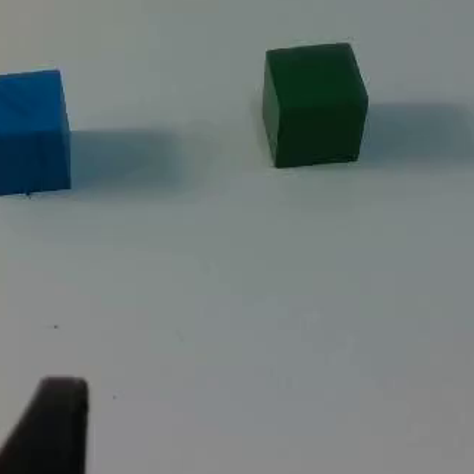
How wide do my fingers need to spread to hold the green cube?
(a) 1.3 inches
(b) 2.3 inches
(b)
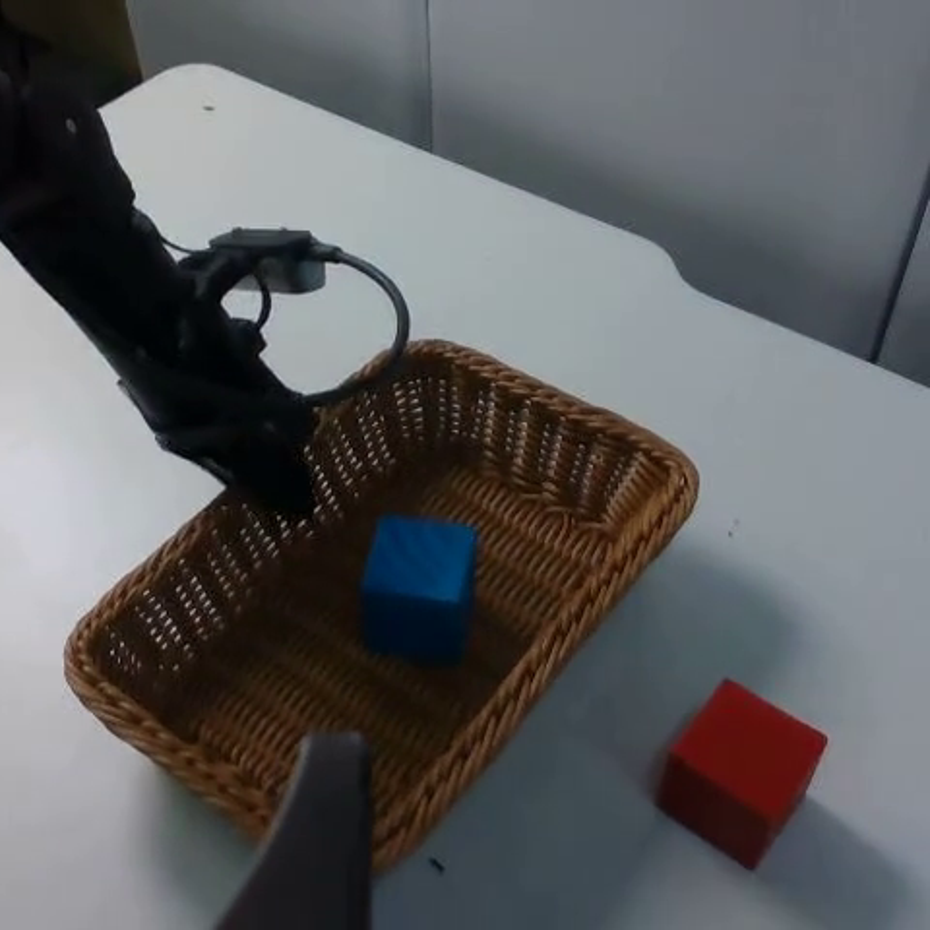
How wide do my fingers need to spread to hold the blue cube at (421, 588)?
(a) 0.5 inches
(b) 4.3 inches
(c) 2.1 inches
(d) 1.0 inches
(c)
